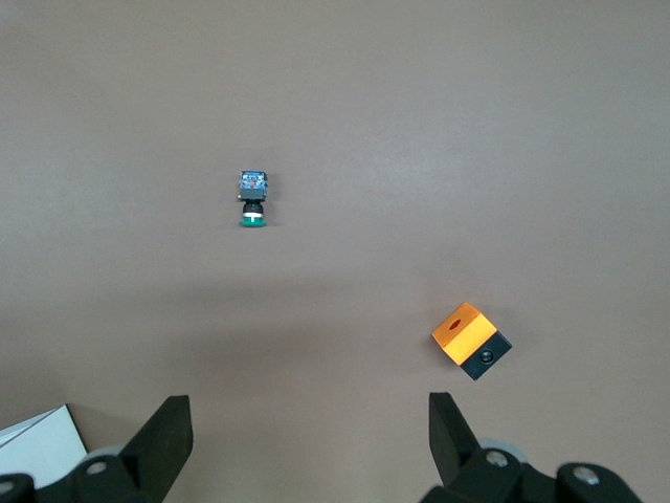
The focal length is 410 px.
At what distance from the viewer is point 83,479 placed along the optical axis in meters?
0.10

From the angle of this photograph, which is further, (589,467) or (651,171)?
(651,171)

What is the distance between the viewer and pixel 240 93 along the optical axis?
0.60 m

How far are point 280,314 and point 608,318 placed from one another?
508 mm

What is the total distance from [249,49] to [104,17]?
220 mm

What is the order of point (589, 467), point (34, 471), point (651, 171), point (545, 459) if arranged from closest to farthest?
point (589, 467)
point (34, 471)
point (651, 171)
point (545, 459)

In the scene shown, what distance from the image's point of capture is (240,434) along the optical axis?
2.129 ft

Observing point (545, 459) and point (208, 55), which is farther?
point (545, 459)

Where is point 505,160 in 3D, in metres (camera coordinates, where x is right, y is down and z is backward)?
(0.249, -0.137, -0.600)

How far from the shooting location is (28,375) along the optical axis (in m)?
0.64

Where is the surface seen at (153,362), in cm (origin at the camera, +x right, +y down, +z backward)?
(-29.2, 17.3, -64.0)

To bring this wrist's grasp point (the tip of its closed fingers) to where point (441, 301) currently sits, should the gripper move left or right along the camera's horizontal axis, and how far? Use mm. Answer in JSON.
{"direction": "right", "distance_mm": 170}

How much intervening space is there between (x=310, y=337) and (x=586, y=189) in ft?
1.56

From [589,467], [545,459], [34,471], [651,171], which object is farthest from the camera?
[545,459]

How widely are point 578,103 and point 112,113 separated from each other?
692mm

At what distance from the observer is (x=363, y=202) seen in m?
0.61

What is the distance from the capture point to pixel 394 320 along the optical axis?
2.055 feet

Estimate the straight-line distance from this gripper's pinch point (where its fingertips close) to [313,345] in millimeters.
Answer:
477

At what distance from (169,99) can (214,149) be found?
10.0cm

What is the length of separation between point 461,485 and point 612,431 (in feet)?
2.35

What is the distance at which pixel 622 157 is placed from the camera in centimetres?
59.5

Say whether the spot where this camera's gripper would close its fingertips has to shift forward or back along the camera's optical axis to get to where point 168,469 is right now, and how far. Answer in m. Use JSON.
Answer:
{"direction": "back", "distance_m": 0.033}

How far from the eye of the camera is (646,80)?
0.58m

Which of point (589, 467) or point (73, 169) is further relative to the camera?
point (73, 169)

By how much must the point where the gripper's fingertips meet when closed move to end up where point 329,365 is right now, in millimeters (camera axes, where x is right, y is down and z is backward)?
(-2, 116, -472)

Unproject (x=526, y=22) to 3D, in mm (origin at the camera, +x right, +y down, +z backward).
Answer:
(273, -333, -580)

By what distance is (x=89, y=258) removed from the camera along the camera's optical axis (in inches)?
24.65
